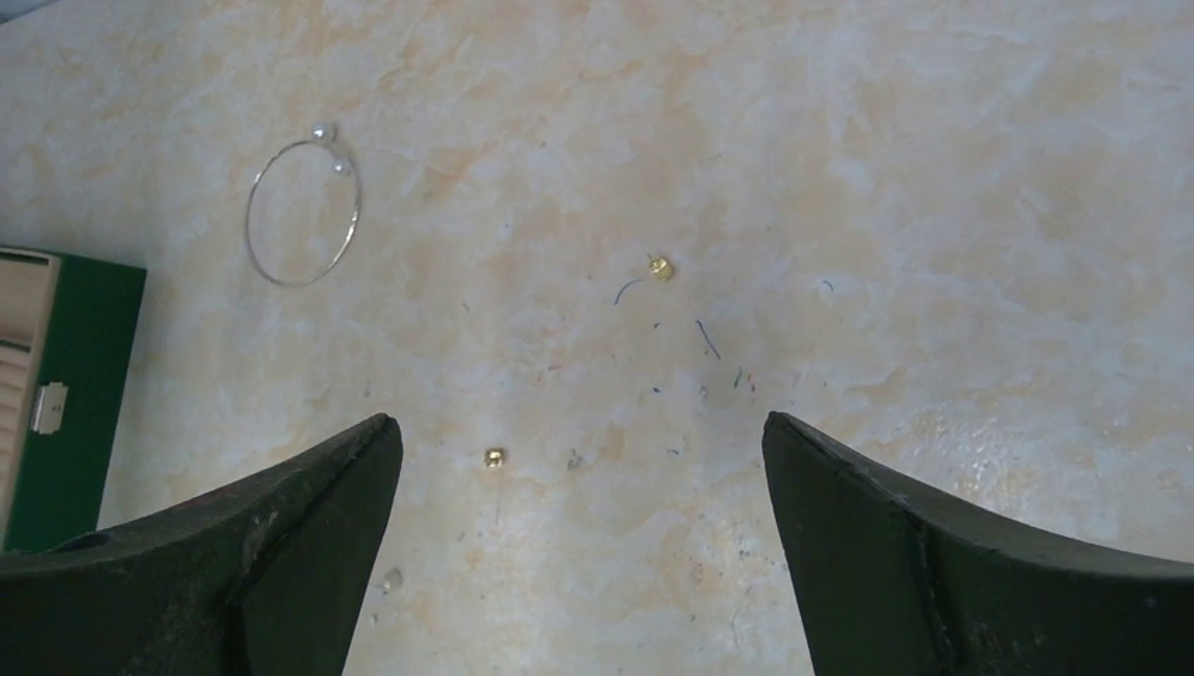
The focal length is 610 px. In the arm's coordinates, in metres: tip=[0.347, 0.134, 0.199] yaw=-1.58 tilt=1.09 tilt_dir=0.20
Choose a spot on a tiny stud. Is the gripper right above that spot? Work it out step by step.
Tiny stud: at (494, 457)
Spot straight below the gripper: (718, 440)
Gap right in the picture ≈ -0.133 m
Gap up in the picture ≈ -0.008 m
Picture right, in the arm's axes = (cos(yaw), sin(yaw)) = (cos(-1.58), sin(-1.58)) = (-0.009, -1.000)
Picture up, in the arm's axes = (-sin(yaw), cos(yaw)) = (1.000, -0.009)
Move = gap right × picture right + gap up × picture up = -0.133 × (-0.009, -1.000) + (-0.008) × (1.000, -0.009) = (-0.007, 0.133) m
New position = tip + move = (0.347, 0.134) + (-0.007, 0.133) = (0.340, 0.267) m
Length of the move = √((-0.007)² + 0.133²) = 0.133 m
Lined up (within 0.02 m)? 0.133 ≥ 0.02, so no
